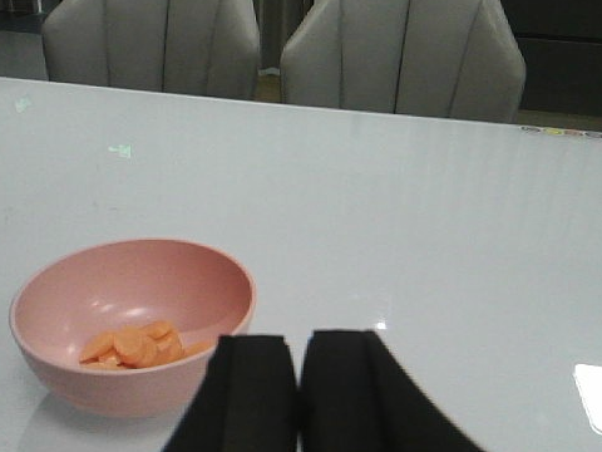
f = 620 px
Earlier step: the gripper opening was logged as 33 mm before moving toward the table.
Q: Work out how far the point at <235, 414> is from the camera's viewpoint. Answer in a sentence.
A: The camera is 3.4 inches from the point at <235, 414>.
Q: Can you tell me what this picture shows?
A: A pink bowl holding some orange, carrot-like slices sits on a glossy white table, with grey padded chairs behind it and dark gripper fingers at the bottom edge.
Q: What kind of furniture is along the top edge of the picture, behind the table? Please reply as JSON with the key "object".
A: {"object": "chairs"}
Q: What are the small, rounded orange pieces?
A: They look like carrot slices
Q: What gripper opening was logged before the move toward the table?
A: 33 mm
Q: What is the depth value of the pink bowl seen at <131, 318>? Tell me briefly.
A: Estimated at 16.0 inches.
